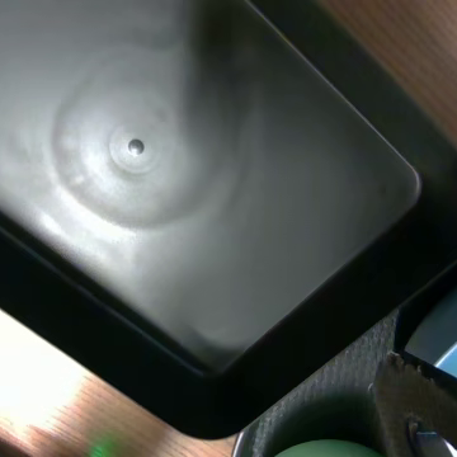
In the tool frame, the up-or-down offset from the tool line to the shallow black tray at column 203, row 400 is 12.3 cm down.
